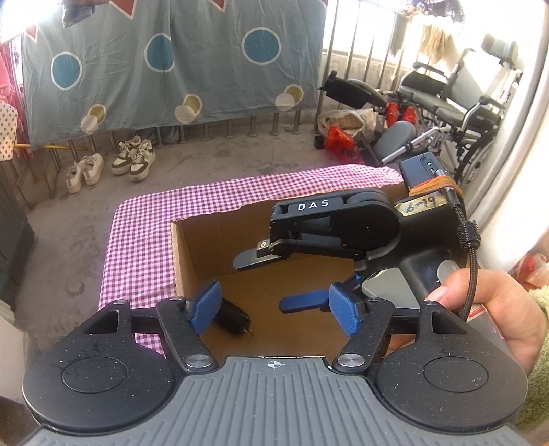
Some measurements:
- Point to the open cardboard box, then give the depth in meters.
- (178, 261), 0.195 m
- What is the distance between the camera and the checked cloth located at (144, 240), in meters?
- roughly 0.334 m
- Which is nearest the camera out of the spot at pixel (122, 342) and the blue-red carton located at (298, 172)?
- I can't tell, because I don't see any blue-red carton.
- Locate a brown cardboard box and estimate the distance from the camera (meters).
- (206, 247), 0.266 m
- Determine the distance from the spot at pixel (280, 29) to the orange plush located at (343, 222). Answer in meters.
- The camera can't see the orange plush from here.
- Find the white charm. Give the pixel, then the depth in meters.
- I can't find the white charm in this picture.
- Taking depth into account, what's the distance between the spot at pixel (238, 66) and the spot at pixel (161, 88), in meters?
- roughly 0.406 m
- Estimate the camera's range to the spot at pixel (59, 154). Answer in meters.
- roughly 1.090 m
